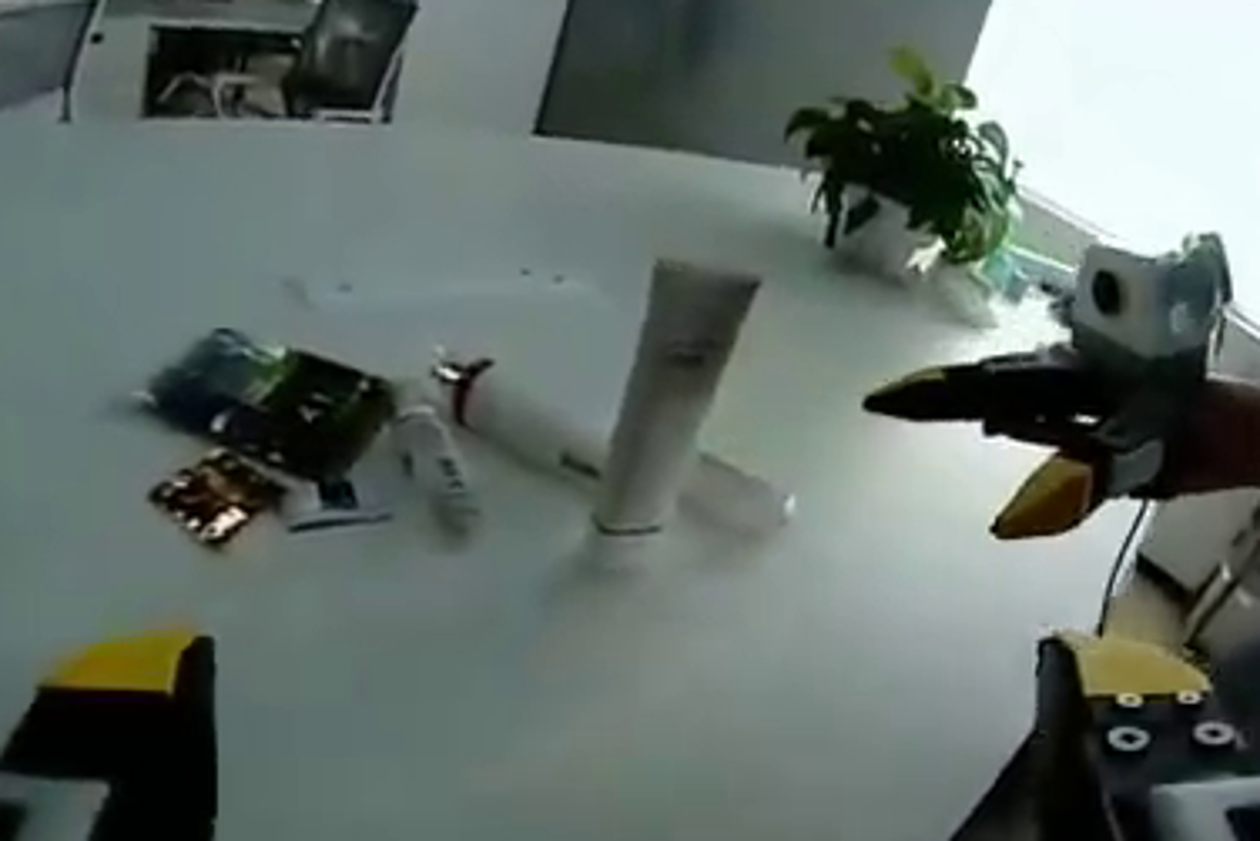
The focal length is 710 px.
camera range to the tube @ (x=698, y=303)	32 cm
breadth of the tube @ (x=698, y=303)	4 cm
